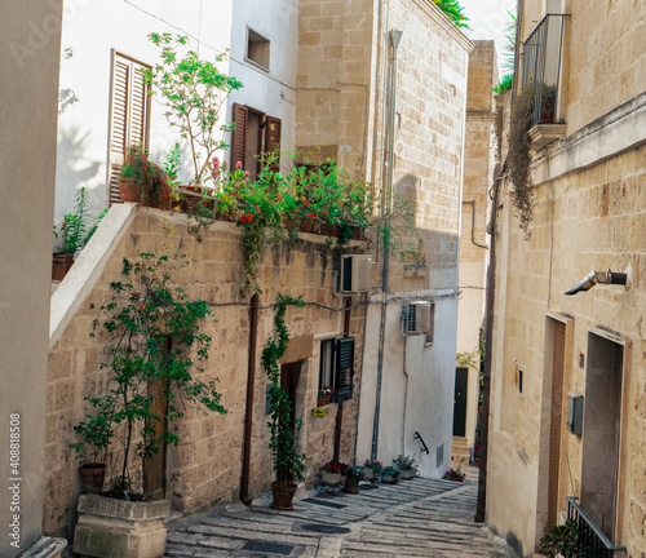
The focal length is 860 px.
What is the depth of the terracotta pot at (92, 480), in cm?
707.8
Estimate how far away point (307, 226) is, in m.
11.812
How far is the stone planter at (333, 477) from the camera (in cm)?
1245.3
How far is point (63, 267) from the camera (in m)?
8.195
